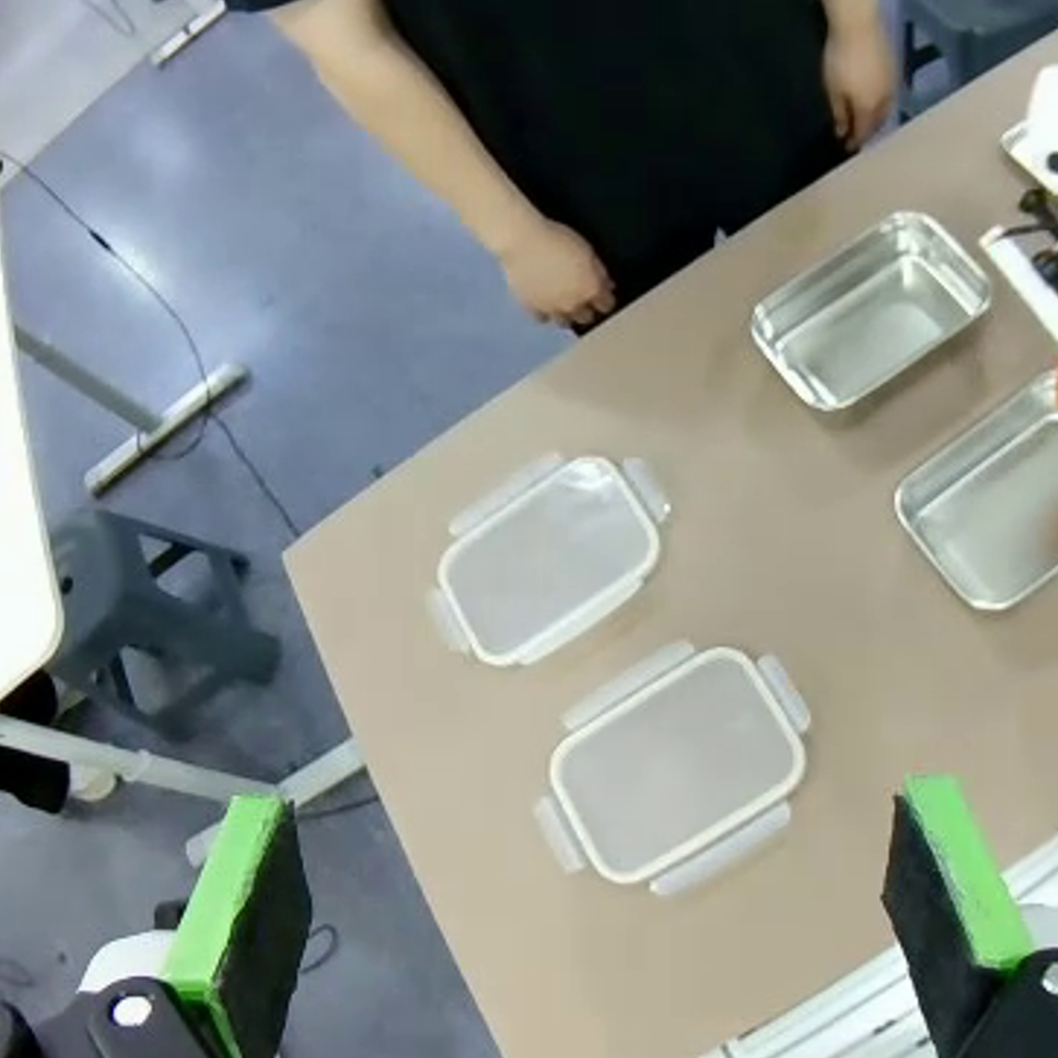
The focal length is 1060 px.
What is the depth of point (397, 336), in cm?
224.1
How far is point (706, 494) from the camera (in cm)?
88.5
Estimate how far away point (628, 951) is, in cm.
77.0
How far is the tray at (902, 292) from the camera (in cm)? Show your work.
True size ≈ 11.3 cm
Edges: (835, 257), (910, 365)
Apparent size = sqrt((910 - 835)^2 + (365 - 257)^2) = 131 px
Depth = focal length * true size / apparent size = 1060 * 11.3 / 131 = 91.4 cm
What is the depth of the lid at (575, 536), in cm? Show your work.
True size ≈ 22.4 cm
Edges: (443, 627), (655, 482)
Apparent size = sqrt((655 - 443)^2 + (627 - 482)^2) = 257 px
Depth = focal length * true size / apparent size = 1060 * 22.4 / 257 = 92.4 cm
